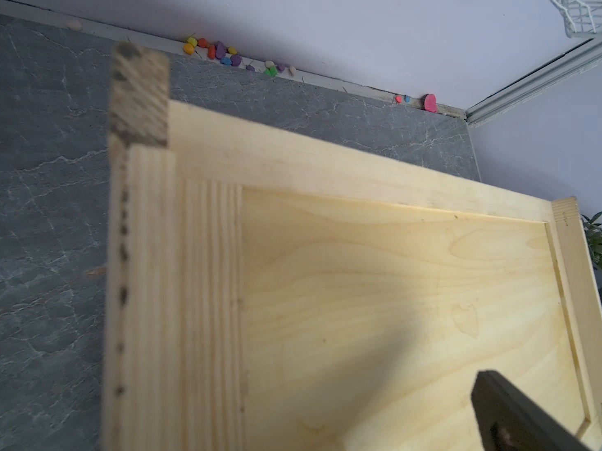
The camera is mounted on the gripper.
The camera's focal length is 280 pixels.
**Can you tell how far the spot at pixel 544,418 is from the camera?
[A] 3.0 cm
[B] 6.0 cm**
[B]

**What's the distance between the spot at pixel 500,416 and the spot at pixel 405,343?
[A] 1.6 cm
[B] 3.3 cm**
[B]

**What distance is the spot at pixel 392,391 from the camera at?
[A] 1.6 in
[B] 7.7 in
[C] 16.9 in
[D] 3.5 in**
[D]

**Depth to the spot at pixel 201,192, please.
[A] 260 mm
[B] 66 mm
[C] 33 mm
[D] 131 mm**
[B]

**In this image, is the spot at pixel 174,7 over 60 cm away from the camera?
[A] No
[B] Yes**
[A]

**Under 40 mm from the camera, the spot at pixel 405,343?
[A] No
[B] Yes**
[A]

